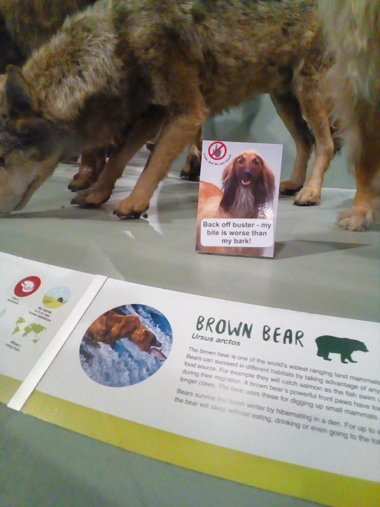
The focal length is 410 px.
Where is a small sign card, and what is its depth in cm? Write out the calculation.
Position in the image: (238, 197)
Edge pixels: (233, 254), (243, 143)
Size in the image = sqrt((243 - 233)^2 + (254 - 143)^2) = 111 px
Physical size: about 20.5 cm
Distance = focal length * physical size / size in the image = 410 * 20.5 / 111 = 75.7 cm
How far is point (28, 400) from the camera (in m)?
0.489
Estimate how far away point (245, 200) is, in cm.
74.3
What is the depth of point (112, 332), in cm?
54.4
